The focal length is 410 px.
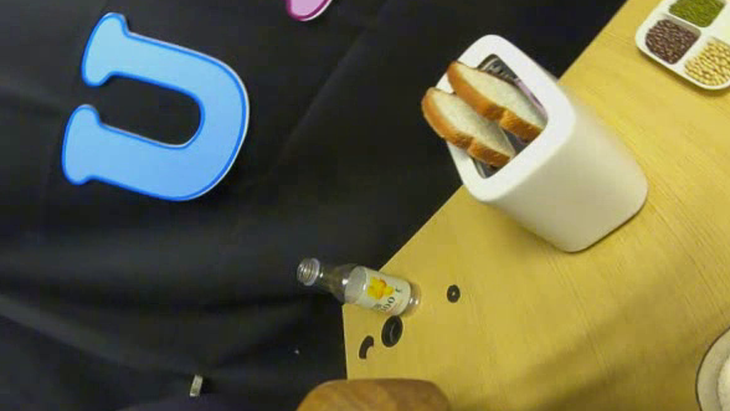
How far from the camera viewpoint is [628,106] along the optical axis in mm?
401

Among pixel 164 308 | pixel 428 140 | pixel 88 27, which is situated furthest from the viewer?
pixel 164 308

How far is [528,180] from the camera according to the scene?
0.30 meters

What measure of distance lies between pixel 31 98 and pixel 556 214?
0.77m

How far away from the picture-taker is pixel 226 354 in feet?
3.17

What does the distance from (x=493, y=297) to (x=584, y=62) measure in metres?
0.41

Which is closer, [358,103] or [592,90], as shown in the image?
[592,90]

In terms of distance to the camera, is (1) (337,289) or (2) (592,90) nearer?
(2) (592,90)

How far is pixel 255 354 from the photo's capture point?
988 millimetres

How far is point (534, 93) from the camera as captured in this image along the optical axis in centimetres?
32.2

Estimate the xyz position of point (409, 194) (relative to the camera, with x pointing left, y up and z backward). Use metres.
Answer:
(-0.079, 0.023, -0.712)

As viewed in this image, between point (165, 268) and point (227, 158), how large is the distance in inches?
13.02

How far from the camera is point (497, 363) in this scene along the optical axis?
17.49 inches

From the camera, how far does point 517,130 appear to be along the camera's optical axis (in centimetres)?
31.6

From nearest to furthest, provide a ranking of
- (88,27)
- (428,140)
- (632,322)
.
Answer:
(632,322)
(88,27)
(428,140)

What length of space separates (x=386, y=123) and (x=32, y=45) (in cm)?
59.8

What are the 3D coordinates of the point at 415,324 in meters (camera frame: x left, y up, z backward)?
(-0.086, -0.218, -0.622)

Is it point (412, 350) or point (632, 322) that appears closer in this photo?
point (632, 322)

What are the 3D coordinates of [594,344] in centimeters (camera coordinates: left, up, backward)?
(-24.2, -15.2, -34.0)

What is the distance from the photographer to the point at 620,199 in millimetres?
321

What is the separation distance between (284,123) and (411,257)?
346mm

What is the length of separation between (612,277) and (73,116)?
788 mm

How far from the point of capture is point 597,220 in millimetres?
340
